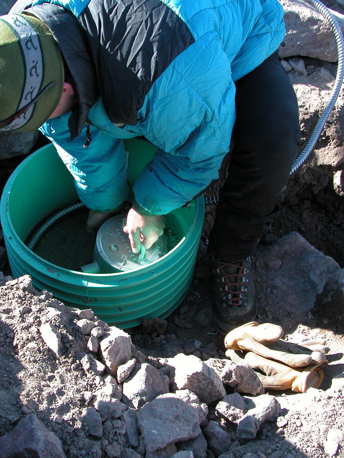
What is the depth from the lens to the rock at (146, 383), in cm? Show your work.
Opposite edges: (125, 397), (165, 375)
True size across the line of sight ≈ 10.0 cm
Size in the image = √((165 - 125)² + (397 - 375)²) = 46 px
Focal length ≈ 620 px
Distance = focal length · true size / size in the image = 620 · 10.0 / 46 = 134.8 cm
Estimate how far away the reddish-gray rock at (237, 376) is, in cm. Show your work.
Opposite edges: (205, 363), (261, 383)
True size across the line of sight ≈ 13.4 cm
Size in the image = √((261 - 205)² + (383 - 363)²) = 59 px
Distance = focal length · true size / size in the image = 620 · 13.4 / 59 = 140.8 cm
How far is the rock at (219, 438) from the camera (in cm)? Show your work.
Opposite edges: (204, 427), (227, 450)
True size across the line of sight ≈ 7.3 cm
Size in the image = √((227 - 204)² + (450 - 427)²) = 33 px
Distance = focal length · true size / size in the image = 620 · 7.3 / 33 = 137.2 cm
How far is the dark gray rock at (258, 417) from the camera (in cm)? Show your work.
Opposite edges: (251, 397), (251, 439)
True size across the line of sight ≈ 9.2 cm
Size in the image = 439 - 397 = 42 px
Distance = focal length · true size / size in the image = 620 · 9.2 / 42 = 135.8 cm
